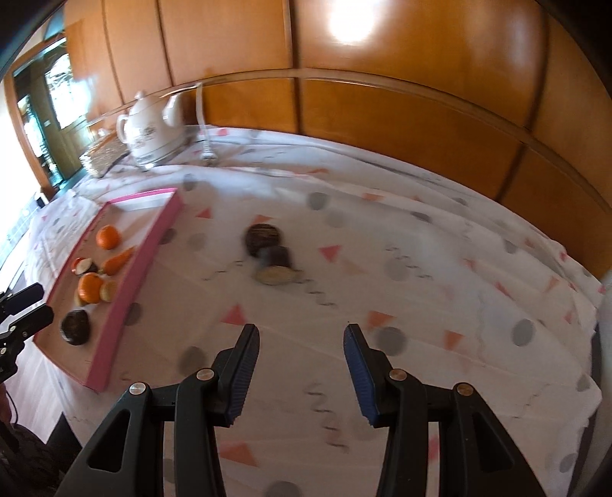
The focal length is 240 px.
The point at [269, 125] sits 420 mm from the camera.
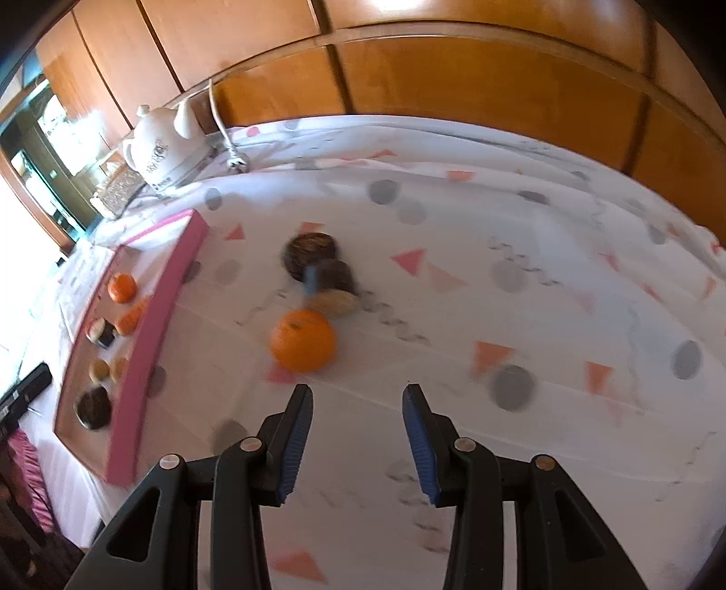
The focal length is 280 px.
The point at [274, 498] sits 62 mm from the camera.
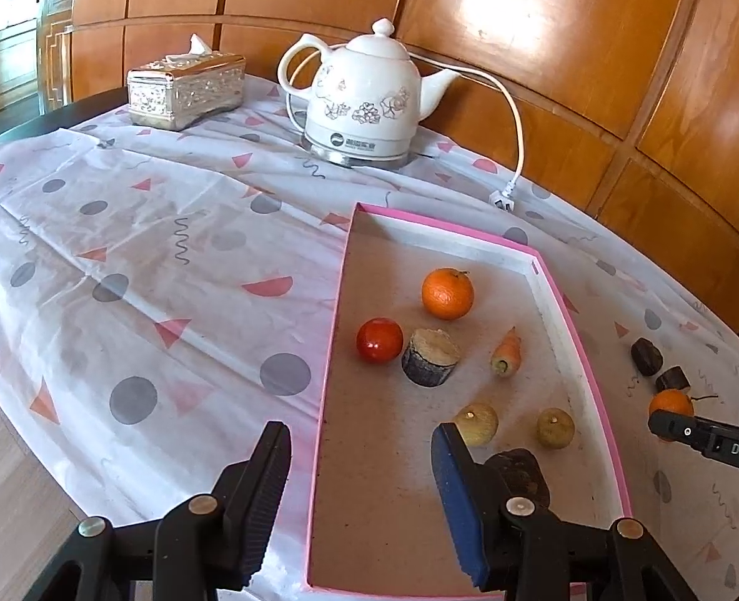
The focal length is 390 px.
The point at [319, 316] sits 268 mm from the camera.
